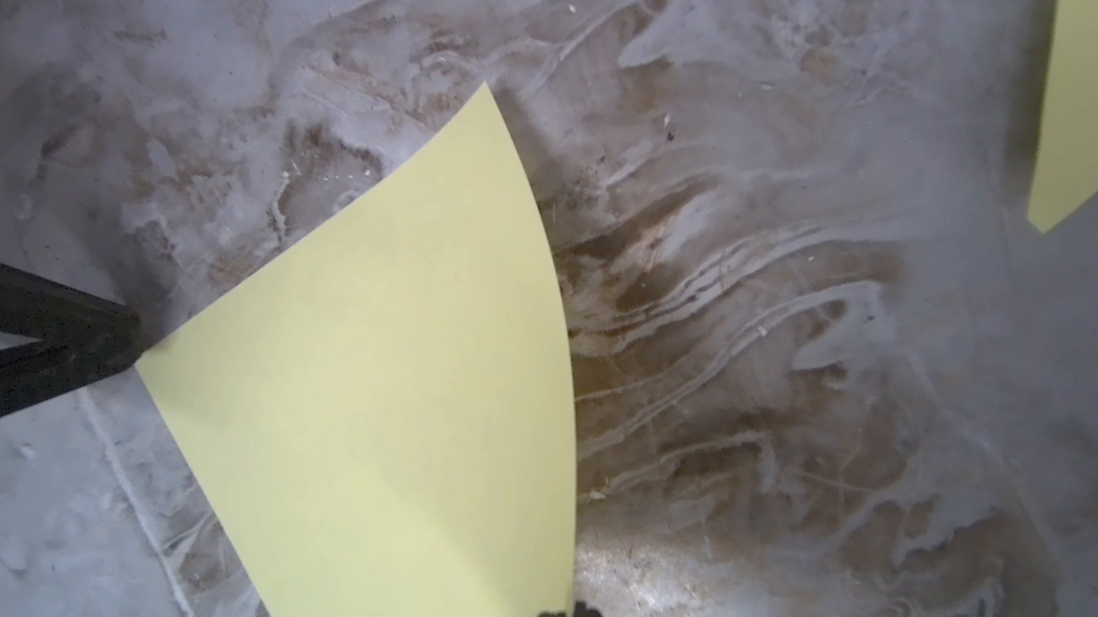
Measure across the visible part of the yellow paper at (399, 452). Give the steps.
True size ≈ 12.5 cm
Edges: (231, 541), (569, 363)
Size in pixels = √((569 − 231)² + (541 − 363)²) = 382 px
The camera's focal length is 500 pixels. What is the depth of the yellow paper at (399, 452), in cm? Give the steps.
Distance = focal length × true size ÷ size in pixels = 500 × 12.5 ÷ 382 = 16.4 cm
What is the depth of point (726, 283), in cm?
14.2
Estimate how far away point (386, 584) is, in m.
0.16
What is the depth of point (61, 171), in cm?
16.4
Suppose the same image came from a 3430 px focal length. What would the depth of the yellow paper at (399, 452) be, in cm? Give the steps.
Distance = focal length × true size ÷ size in pixels = 3430 × 12.5 ÷ 382 = 112.2 cm
